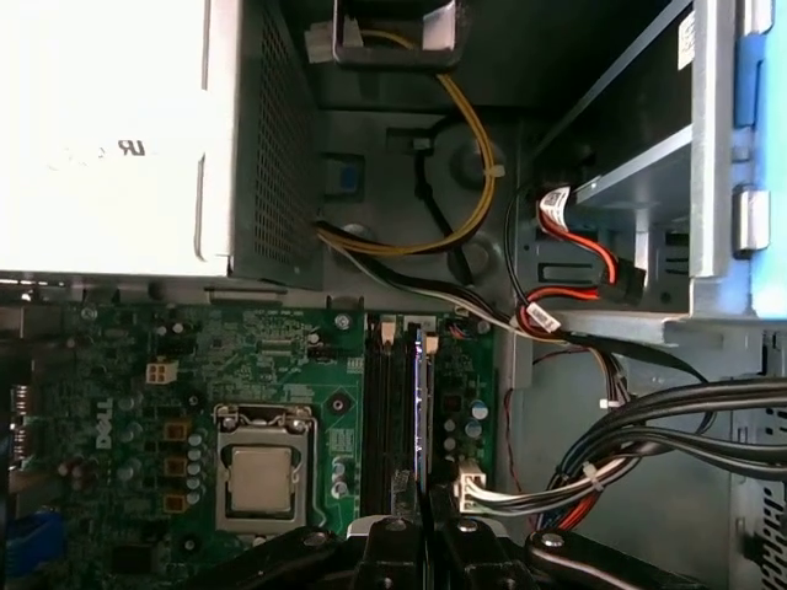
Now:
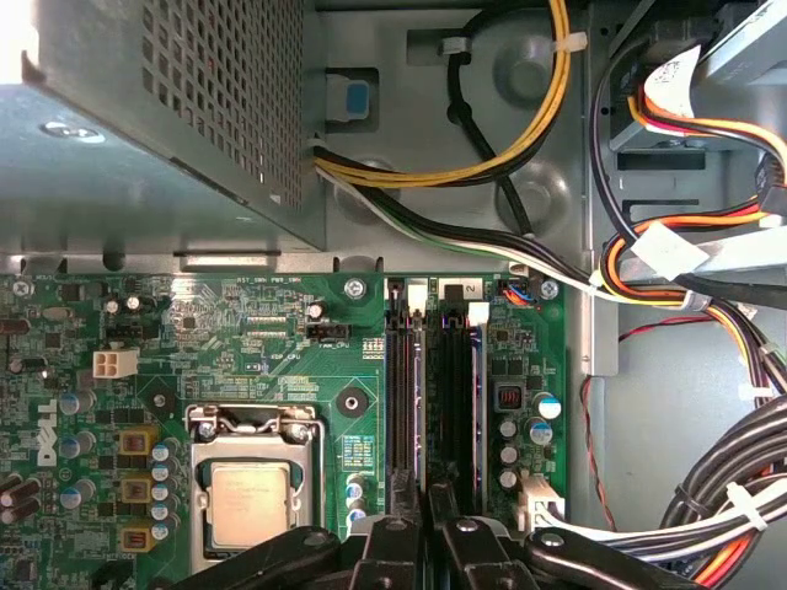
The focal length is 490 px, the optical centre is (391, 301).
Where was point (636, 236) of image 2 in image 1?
[528, 304]
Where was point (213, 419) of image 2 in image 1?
[235, 415]
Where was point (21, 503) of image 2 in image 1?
[86, 476]
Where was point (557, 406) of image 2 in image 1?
[485, 410]
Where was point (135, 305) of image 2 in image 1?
[180, 330]
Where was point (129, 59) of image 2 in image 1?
[254, 243]
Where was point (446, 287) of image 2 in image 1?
[410, 323]
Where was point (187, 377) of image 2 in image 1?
[214, 384]
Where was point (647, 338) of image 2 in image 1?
[553, 362]
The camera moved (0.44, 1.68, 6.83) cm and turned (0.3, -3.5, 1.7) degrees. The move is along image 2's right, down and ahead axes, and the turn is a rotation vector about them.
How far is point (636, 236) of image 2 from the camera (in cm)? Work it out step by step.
Same point in image 1: (528, 304)
Lens distortion: small
With the camera's turn undone = (528, 304) rotated by (-0.3, 3.5, -1.7) degrees = (561, 302)
Shift in x = 561 - 636 = -75 px
Pixels from centre = 561 - 391 = 170 px
Depth = (focal length * move right - pixels from centre * move ahead) / shift = (490 * 0.44 - 170 * 6.83) / (-75) = (215.6 - 1161.1) / (-75) = -945.5 / (-75) = 12.6 cm
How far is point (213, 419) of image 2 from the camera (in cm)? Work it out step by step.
Same point in image 1: (235, 415)
Lens distortion: small
With the camera's turn undone = (235, 415) rotated by (-0.3, 3.5, -1.7) degrees = (271, 420)
Shift in x = 271 - 213 = 58 px
Pixels from centre = 271 - 391 = -120 px
Depth = (focal length * move right - pixels from centre * move ahead) / shift = (490 * 0.44 - (-120) * 6.83) / 58 = (215.6 - (-819.6)) / 58 = 1035.2 / 58 = 17.8 cm
